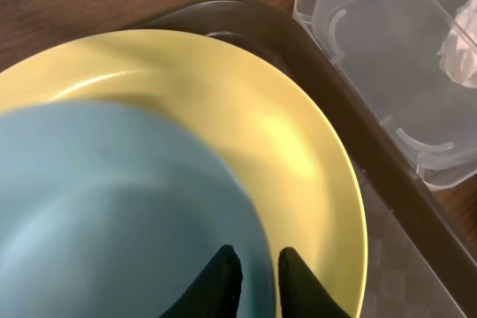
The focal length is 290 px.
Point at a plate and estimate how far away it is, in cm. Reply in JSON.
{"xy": [177, 73], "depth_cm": 14.6}
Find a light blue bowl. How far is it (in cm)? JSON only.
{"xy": [111, 203], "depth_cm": 13.1}
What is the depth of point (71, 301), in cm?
11.9
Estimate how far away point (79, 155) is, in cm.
13.1
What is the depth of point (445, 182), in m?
0.144
